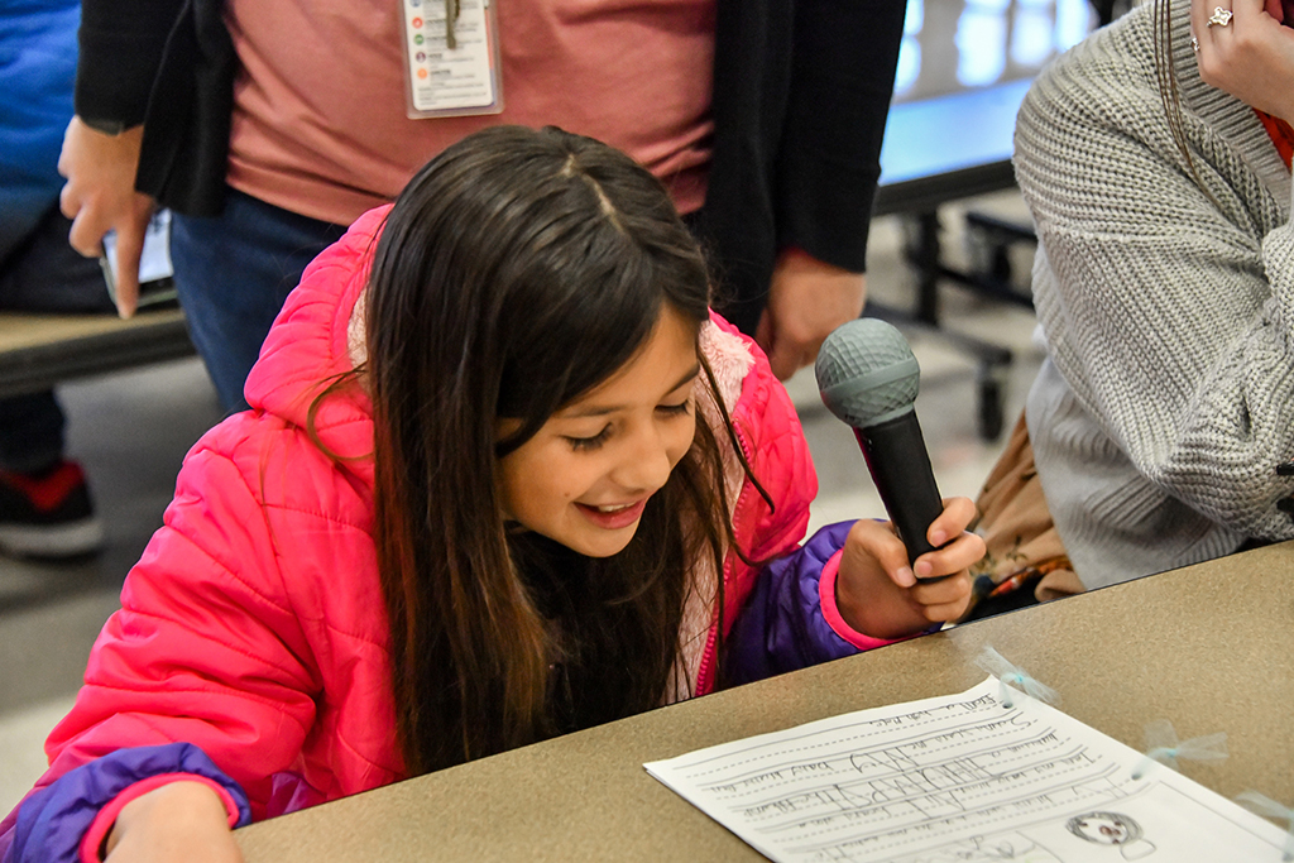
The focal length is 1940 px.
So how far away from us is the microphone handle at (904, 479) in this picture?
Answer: 38.1 in
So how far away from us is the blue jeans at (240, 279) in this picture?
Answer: 50.9 in
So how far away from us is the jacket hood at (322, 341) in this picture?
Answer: 41.5 in
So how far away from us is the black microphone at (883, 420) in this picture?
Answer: 37.6 in
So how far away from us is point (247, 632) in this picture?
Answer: 39.7 in
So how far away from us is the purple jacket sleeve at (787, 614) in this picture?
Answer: 44.9 in
